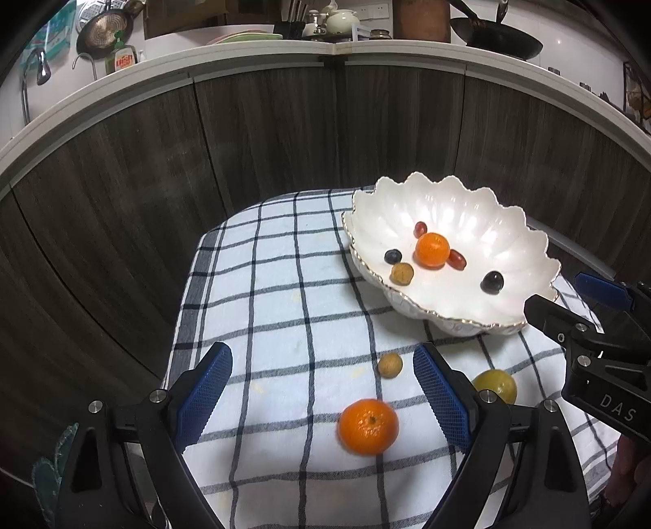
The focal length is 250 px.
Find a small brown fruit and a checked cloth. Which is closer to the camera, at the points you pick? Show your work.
Small brown fruit: at (389, 365), depth: about 20.4 cm
Checked cloth: at (277, 285), depth: about 30.0 cm
Comparison: 20.4 < 30.0
Closer: small brown fruit
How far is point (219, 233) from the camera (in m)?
0.386
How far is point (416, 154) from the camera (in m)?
0.604
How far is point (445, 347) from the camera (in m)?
0.227
